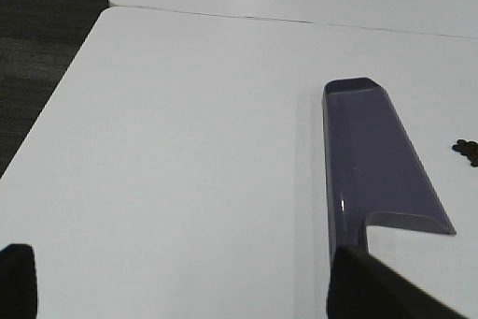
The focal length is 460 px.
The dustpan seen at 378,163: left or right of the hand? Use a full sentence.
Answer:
Aligning the TCP with the dustpan seen at 378,163 requires a shift to the right.
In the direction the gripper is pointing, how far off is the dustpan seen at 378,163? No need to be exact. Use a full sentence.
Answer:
The axial distance from the jaws to the dustpan seen at 378,163 is 34 cm.
